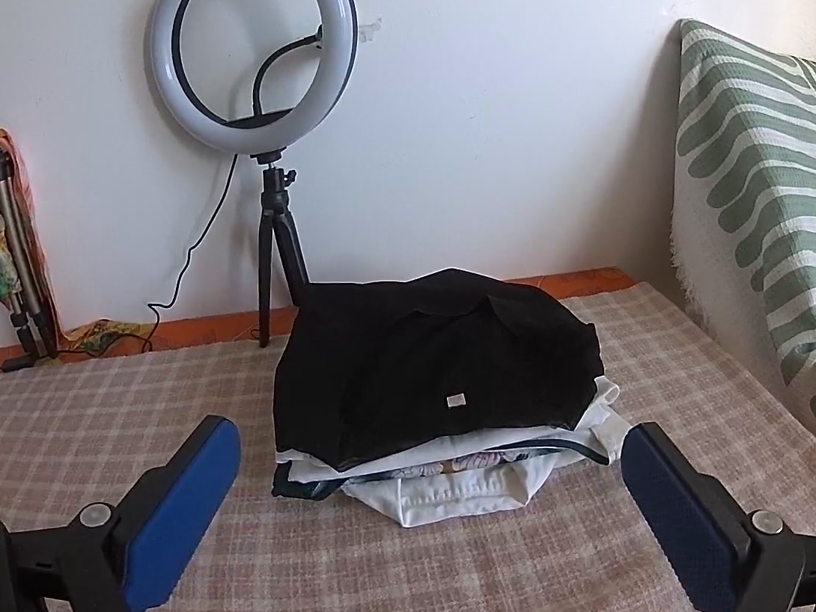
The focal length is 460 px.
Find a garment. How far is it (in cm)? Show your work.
Pixel: (384, 368)
Opposite edges: (275, 384), (598, 350)
Size in pixels = √((598 - 275)² + (384 - 350)²) = 325 px
Physical size ≈ 26.5 cm
Distance = focal length · physical size / size in pixels = 460 · 26.5 / 325 = 37.5 cm
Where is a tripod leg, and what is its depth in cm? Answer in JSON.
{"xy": [267, 220], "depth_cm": 51.6}
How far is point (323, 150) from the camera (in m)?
0.567
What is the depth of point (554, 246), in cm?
72.7
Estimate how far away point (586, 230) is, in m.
0.730
